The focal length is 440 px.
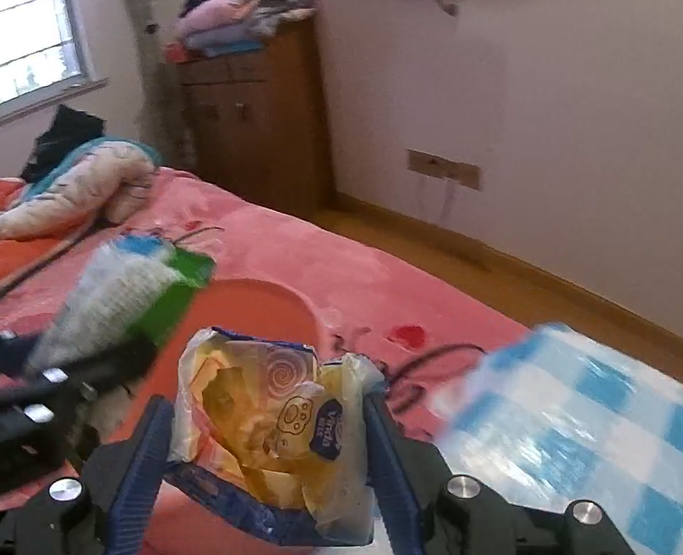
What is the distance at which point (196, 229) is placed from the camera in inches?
38.00

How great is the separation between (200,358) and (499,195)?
155.9 centimetres

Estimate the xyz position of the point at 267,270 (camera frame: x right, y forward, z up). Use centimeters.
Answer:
(-13.5, 79.4, 1.3)

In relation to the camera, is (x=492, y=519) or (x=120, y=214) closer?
(x=492, y=519)

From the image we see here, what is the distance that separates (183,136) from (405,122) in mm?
1529

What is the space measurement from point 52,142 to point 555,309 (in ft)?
5.895

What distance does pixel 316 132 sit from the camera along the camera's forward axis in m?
1.993

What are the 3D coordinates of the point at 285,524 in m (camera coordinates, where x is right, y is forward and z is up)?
(-0.013, 0.101, -0.065)

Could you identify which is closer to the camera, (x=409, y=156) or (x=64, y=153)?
(x=64, y=153)

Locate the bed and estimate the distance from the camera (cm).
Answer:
(338, 250), 83.2 cm

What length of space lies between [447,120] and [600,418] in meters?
1.393

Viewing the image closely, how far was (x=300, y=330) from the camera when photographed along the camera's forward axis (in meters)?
0.314

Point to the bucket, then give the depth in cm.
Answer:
(260, 313), 34.8 cm

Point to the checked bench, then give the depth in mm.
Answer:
[621, 498], 272 mm

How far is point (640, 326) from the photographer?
1.238 meters

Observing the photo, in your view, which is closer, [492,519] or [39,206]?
[492,519]

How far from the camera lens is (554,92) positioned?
3.820ft

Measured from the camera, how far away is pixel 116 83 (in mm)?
2237

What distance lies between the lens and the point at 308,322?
29.6 centimetres

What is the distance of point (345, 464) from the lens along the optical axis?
0.105 metres
